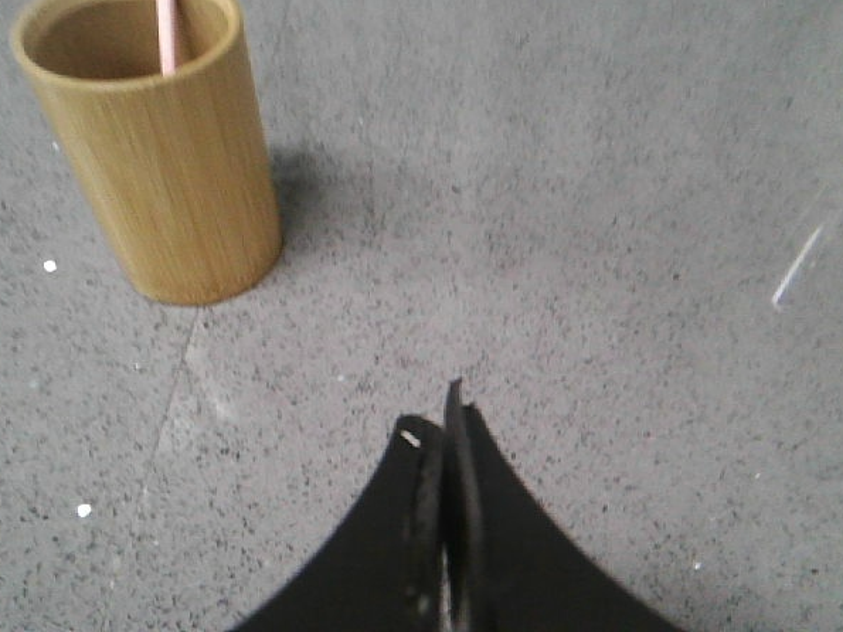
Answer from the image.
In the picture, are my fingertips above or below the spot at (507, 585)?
above

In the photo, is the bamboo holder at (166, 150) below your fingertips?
no

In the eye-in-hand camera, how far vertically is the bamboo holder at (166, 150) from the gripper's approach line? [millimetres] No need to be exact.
up 22

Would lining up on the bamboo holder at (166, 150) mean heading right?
no

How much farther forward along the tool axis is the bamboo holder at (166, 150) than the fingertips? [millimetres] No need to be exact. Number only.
164

